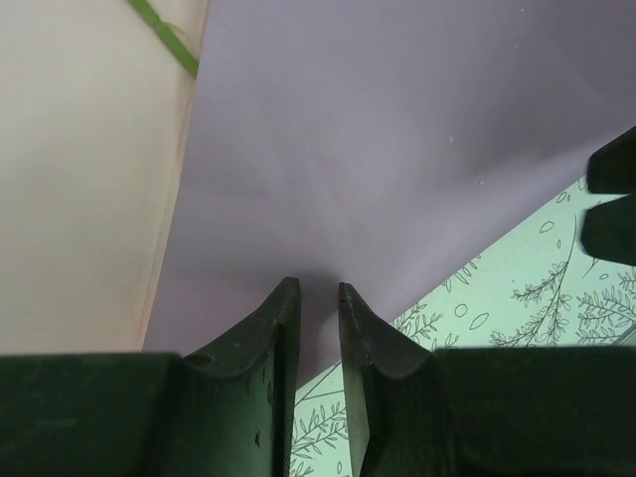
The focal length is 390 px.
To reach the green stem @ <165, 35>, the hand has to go left.
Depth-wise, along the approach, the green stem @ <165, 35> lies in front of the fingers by 6.0 cm.
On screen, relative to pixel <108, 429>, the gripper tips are higher.
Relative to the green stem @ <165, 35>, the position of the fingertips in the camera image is lower.
